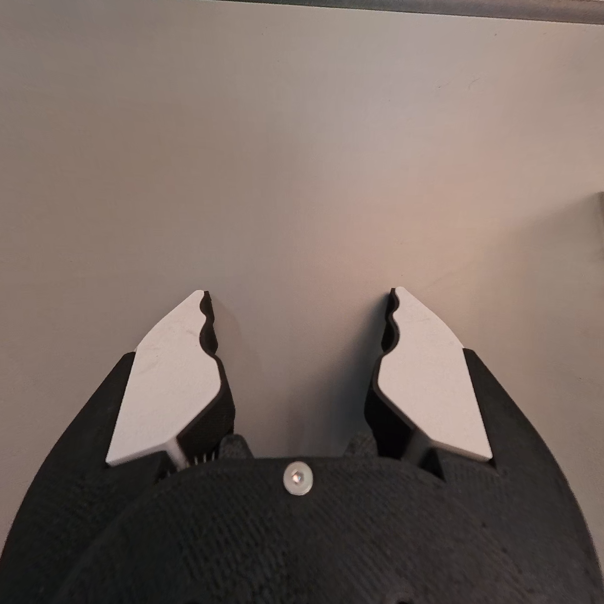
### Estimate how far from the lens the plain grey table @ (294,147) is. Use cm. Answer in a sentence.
The distance between the lens and the plain grey table @ (294,147) is 16.5 cm.

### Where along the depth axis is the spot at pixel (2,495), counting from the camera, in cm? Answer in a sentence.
The range from the camera to the spot at pixel (2,495) is 12.2 cm.

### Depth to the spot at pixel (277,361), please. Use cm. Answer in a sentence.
The spot at pixel (277,361) is at a depth of 13.6 cm.

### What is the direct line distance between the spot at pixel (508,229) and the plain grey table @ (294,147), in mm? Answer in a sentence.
As the crow flies, the spot at pixel (508,229) to the plain grey table @ (294,147) is 141 mm.

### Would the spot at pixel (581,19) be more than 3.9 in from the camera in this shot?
yes

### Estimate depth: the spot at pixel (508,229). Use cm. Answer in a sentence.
The spot at pixel (508,229) appears at a camera distance of 15.2 cm.

